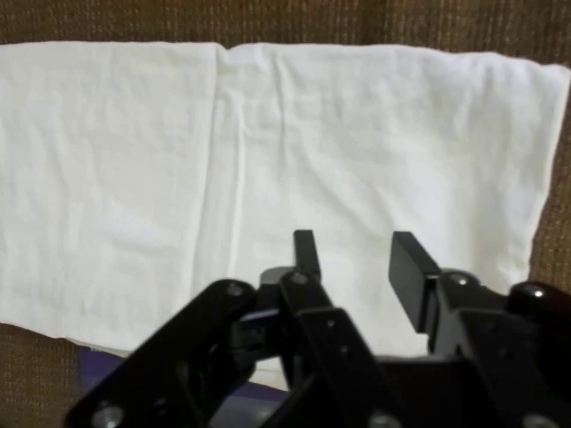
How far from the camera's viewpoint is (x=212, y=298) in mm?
115

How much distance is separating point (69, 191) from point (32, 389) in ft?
0.501

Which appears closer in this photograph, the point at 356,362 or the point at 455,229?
the point at 356,362

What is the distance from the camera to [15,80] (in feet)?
0.866

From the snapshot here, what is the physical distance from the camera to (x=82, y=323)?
26.3 centimetres

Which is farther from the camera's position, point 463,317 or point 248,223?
point 248,223

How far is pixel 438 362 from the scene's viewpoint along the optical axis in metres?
0.097

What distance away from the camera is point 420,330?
0.141 meters

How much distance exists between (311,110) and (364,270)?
85 mm

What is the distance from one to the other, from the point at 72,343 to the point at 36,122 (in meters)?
0.147

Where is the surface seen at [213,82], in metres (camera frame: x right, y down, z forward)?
(-0.039, -0.070, 0.231)

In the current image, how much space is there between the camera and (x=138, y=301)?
0.251m

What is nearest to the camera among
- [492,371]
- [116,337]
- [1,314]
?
[492,371]

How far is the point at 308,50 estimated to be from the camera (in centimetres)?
21.7

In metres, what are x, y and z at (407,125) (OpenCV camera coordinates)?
(0.057, -0.042, 0.208)

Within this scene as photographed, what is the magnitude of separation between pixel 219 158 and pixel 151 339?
14.8 cm

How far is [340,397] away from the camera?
7.4cm

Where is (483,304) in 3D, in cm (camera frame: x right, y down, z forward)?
(5.1, 2.3, 11.4)

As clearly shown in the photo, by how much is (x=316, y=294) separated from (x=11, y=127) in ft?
0.809

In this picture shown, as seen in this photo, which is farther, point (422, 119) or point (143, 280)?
point (143, 280)

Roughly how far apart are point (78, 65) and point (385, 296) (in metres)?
0.216

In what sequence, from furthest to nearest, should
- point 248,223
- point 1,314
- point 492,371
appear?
point 1,314, point 248,223, point 492,371

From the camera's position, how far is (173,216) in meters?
0.244
